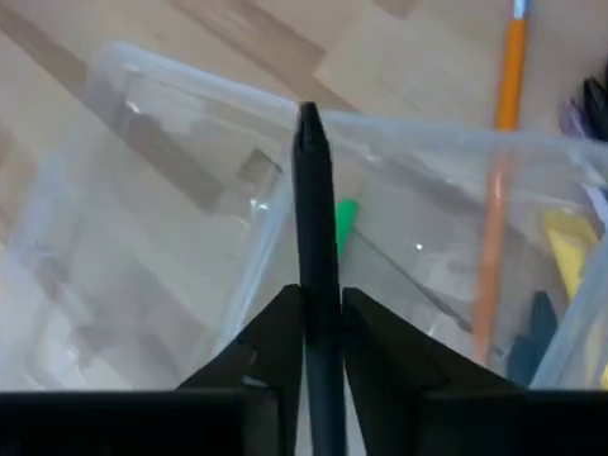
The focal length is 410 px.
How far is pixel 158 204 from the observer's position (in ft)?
0.732

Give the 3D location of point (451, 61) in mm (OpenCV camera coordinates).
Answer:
(67, -76, 190)

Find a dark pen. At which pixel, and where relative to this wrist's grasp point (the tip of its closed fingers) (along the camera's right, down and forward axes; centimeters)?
(313, 204), offset (-0.3, -2.6, -1.5)

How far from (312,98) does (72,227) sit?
158 millimetres

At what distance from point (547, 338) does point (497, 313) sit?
0.072ft

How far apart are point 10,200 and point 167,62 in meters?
0.133

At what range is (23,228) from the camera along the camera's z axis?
0.798 feet

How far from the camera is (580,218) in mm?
176

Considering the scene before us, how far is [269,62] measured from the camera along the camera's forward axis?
0.687ft

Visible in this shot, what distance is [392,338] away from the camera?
7.5cm

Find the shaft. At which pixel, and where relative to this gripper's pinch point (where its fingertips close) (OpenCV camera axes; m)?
(314, 276), offset (-0.003, -0.009, -0.016)

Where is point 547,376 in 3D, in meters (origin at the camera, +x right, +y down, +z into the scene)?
(0.104, 0.063, 0.177)

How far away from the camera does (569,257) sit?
17.7cm

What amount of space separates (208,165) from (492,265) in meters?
0.146

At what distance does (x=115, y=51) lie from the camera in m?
0.232

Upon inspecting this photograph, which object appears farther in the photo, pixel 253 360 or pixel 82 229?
pixel 82 229

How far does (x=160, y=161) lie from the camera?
0.223m

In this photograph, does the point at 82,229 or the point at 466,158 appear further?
the point at 82,229

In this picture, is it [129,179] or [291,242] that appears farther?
[129,179]
